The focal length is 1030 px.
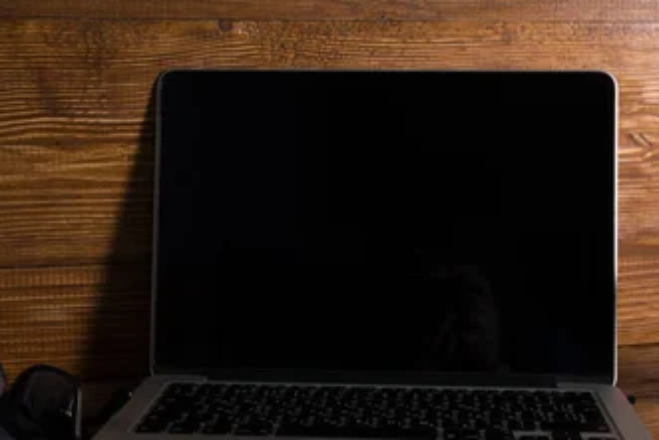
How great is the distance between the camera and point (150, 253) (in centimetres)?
106

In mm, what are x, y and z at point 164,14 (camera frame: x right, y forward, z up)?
(-165, 1033, 204)

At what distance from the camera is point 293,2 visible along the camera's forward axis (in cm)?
105

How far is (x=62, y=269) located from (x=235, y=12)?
313mm

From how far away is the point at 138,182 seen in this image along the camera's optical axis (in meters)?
1.05

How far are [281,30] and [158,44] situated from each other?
124 mm

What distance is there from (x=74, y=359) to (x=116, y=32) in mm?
334

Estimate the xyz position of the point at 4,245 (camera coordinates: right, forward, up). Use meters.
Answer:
(-0.33, 1.03, -0.03)

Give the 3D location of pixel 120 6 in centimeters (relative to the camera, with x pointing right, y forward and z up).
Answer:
(-21, 103, 21)

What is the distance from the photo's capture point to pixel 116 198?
105 cm

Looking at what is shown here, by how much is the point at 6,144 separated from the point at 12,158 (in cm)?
1

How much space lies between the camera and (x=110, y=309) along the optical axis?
3.47 ft

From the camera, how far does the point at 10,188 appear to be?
3.38ft

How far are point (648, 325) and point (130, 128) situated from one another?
23.6 inches

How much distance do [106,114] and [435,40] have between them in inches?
13.5

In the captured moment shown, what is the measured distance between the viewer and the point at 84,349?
1.06m

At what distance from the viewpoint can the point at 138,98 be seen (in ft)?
3.40

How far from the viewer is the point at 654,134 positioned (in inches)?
43.9
